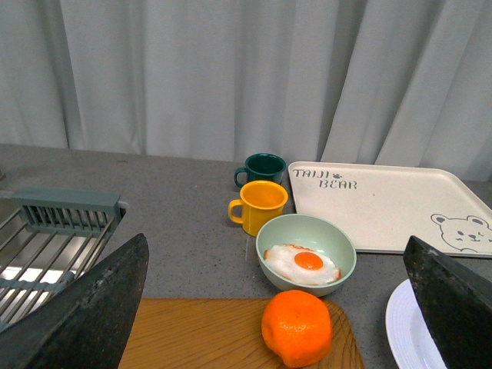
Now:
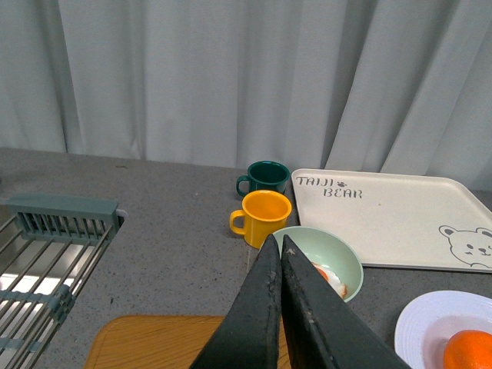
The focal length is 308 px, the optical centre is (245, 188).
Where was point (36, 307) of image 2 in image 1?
[42, 295]
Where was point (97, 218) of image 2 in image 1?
[99, 210]
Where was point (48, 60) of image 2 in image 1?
[50, 58]
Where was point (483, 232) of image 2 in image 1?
[473, 220]
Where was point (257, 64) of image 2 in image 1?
[254, 59]
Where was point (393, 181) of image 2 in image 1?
[388, 172]
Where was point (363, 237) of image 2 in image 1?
[357, 225]
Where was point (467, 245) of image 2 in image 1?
[458, 232]
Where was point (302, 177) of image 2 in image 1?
[298, 170]
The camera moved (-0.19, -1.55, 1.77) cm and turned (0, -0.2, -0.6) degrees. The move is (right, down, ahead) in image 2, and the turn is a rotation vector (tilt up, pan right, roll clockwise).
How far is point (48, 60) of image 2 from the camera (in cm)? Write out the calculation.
In image 1: (50, 58)
Lens distortion: small
Without the rotation = (50, 58) rotated by (0, 0.2, 0.6) degrees = (53, 56)
Shift in x = 53 - 48 = 5 px, too small to triangulate
Depth ~ 60.4 cm
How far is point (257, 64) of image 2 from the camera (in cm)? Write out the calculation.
In image 1: (254, 59)
Lens distortion: small
Without the rotation = (254, 59) rotated by (0, 0.2, 0.6) degrees = (256, 59)
Shift in y = 59 - 64 = -5 px, too small to triangulate
Depth ~ 57.8 cm
